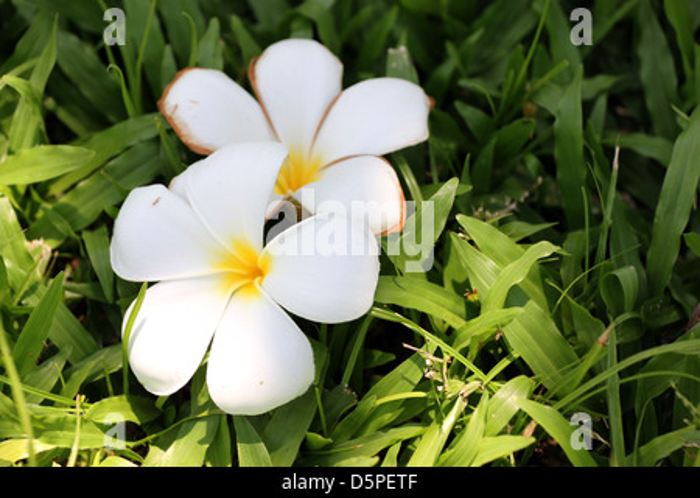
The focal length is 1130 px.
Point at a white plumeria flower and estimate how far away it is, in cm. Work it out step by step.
Position in the image: (308, 126)
Edges: (171, 83), (423, 139)
Size in the image = sqrt((423 - 171)^2 + (139 - 83)^2) = 258 px
Real size: about 7.5 cm
Depth = focal length * real size / size in the image = 1130 * 7.5 / 258 = 32.8 cm
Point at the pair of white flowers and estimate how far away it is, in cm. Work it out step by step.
Position in the image: (235, 212)
Edges: (170, 392), (338, 63)
Size in the image = sqrt((338 - 170)^2 + (392 - 63)^2) = 369 px
Real size: about 9.9 cm
Depth = focal length * real size / size in the image = 1130 * 9.9 / 369 = 30.3 cm
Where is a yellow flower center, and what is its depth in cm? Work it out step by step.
Position in the image: (241, 268)
Edges: (221, 284), (265, 256)
Size in the image = sqrt((265 - 221)^2 + (284 - 256)^2) = 52 px
Real size: about 1.4 cm
Depth = focal length * real size / size in the image = 1130 * 1.4 / 52 = 30.4 cm
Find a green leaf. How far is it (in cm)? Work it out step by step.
Position in the image: (571, 154)
Edges: (574, 229), (579, 67)
Size in the image = sqrt((579 - 574)^2 + (229 - 67)^2) = 162 px
Real size: about 4.9 cm
Depth = focal length * real size / size in the image = 1130 * 4.9 / 162 = 34.2 cm
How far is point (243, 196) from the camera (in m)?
0.297
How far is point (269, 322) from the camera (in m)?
0.290
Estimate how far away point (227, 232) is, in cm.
30.0
